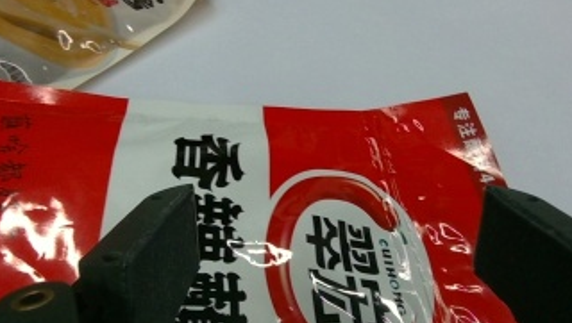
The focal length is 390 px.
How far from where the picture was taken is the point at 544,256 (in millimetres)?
73

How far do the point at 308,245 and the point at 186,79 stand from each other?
0.100 m

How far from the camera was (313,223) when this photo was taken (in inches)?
5.89

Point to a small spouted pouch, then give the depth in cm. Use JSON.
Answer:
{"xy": [59, 13], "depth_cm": 18.0}

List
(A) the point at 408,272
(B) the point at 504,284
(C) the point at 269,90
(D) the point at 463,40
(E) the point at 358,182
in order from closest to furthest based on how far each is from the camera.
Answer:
(B) the point at 504,284 → (A) the point at 408,272 → (E) the point at 358,182 → (C) the point at 269,90 → (D) the point at 463,40

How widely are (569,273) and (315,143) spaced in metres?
0.117

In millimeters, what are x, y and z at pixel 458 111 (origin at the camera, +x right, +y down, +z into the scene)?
(82, -24, 182)

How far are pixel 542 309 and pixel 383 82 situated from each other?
0.510 feet

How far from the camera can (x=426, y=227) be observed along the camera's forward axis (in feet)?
0.506

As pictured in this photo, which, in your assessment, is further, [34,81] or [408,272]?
[34,81]

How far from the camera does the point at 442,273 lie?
143 millimetres

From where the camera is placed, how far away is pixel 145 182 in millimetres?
140

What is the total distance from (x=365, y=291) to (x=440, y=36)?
0.596ft

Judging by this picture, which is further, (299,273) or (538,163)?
(538,163)

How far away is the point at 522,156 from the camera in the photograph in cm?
19.6

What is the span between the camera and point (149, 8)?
20.4cm

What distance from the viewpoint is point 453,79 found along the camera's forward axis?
22.3 centimetres

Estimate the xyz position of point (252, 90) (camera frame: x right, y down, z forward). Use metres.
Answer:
(-0.016, -0.035, 0.192)
